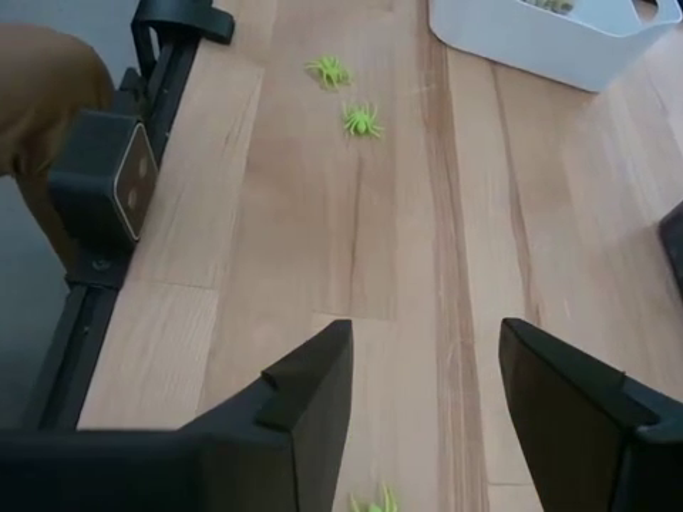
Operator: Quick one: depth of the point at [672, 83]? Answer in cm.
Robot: Close to 46 cm.
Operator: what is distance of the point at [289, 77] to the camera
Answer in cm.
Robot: Maybe 33 cm.
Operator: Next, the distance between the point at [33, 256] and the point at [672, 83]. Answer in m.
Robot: They're about 1.20 m apart.
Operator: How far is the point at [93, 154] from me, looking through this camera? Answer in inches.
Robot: Somewhere near 8 in.
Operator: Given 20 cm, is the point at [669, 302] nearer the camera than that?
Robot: no
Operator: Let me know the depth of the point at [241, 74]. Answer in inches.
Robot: That's 12 in.
